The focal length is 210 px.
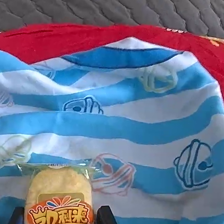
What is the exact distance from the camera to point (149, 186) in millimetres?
137

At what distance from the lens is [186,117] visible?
0.167 m

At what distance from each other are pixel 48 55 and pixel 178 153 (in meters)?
0.202

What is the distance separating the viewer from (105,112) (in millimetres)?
180

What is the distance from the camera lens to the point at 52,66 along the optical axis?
0.168 m

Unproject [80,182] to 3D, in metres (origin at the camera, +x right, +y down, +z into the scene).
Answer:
(-0.018, 0.041, 0.112)

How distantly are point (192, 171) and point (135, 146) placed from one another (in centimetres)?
5.0

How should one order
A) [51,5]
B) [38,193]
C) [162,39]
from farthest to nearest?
1. [51,5]
2. [162,39]
3. [38,193]

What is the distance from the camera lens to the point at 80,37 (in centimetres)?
29.9

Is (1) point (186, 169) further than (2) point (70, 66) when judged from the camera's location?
No

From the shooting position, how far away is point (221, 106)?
0.140m

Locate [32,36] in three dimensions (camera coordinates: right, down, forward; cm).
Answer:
(-12.2, -13.1, 30.7)

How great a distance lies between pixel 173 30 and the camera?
1.229 ft

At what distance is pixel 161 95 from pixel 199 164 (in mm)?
69

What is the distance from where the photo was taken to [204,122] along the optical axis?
0.475 ft

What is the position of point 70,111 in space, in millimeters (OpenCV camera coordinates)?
(-37, -1, 177)

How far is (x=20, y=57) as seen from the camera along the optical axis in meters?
0.260

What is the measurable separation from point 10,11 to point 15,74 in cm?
32.3

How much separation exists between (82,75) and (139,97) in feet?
0.179

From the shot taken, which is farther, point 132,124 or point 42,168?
point 132,124

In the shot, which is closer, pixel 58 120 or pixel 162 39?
pixel 58 120

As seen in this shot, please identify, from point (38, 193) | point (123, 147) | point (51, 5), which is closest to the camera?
point (38, 193)

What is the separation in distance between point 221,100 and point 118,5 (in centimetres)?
34.3
